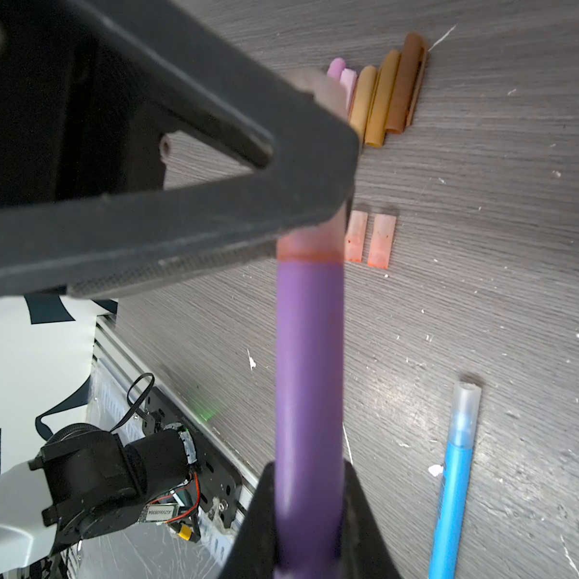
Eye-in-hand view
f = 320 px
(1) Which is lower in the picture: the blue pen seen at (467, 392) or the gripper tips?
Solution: the gripper tips
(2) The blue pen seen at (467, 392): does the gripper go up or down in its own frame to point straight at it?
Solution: down
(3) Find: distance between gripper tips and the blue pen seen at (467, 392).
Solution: ~0.147 m
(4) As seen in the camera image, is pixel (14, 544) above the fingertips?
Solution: no
